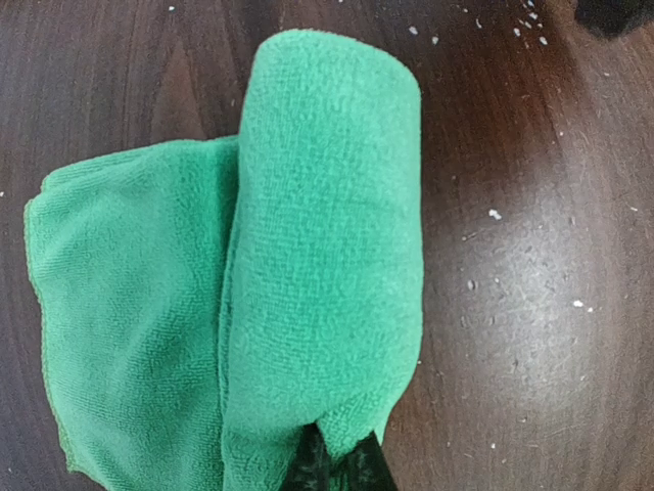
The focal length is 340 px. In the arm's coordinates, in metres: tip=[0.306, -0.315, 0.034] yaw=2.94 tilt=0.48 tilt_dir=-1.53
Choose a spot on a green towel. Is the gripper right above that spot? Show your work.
Green towel: at (255, 280)
Going straight down, the gripper lands at: (339, 434)
Offset right in the image ≈ -0.019 m
Offset up in the image ≈ 0.046 m
Image right, in the arm's axes = (cos(yaw), sin(yaw)) = (cos(2.94), sin(2.94)) = (-0.980, 0.200)
Image up, in the arm's axes = (-sin(yaw), cos(yaw)) = (-0.200, -0.980)
Move = offset right × image right + offset up × image up = -0.019 × (-0.980, 0.200) + 0.046 × (-0.200, -0.980) = (0.009, -0.049) m
Goal = tip + move = (0.306, -0.315) + (0.009, -0.049) = (0.315, -0.364) m
Length of the move = √(0.009² + (-0.049)²) = 0.050 m
Lined up (within 0.02 m)? 0.050 ≥ 0.02, so no
